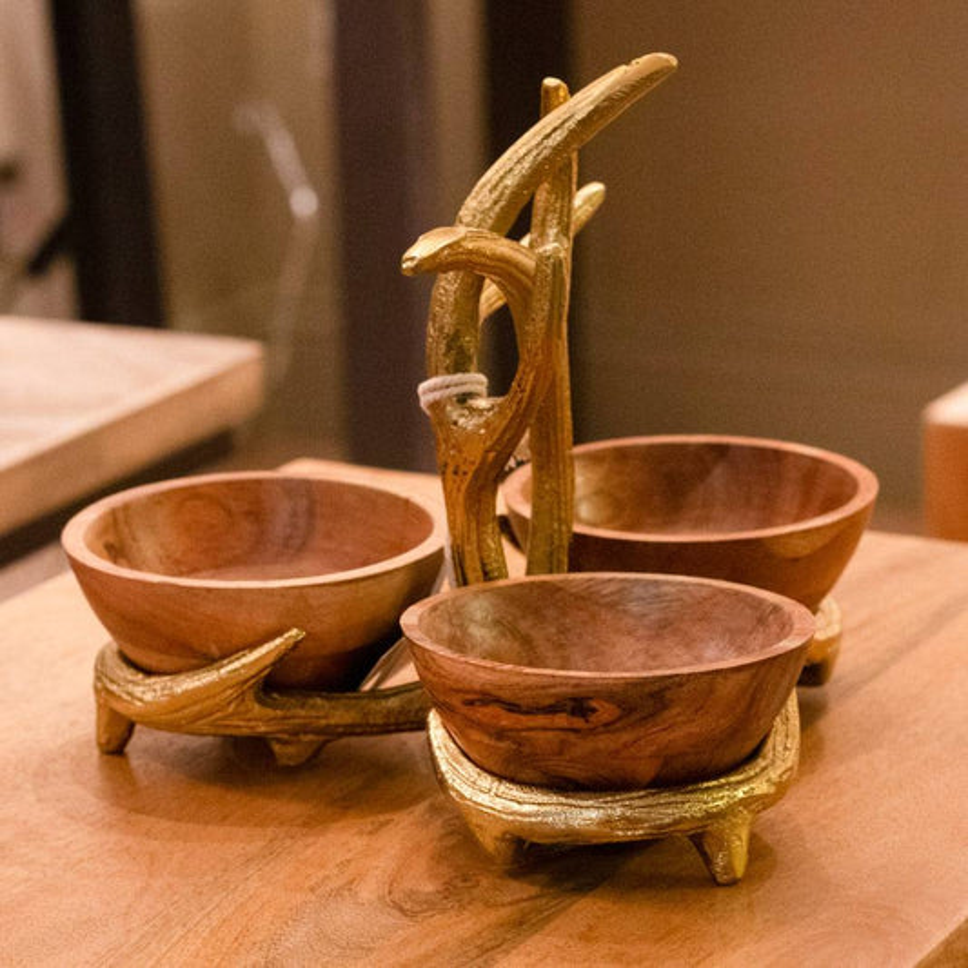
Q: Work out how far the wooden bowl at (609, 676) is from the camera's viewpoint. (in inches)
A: 30.4in
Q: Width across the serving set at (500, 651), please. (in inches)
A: 10.6in
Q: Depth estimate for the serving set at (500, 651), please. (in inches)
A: 33.7in
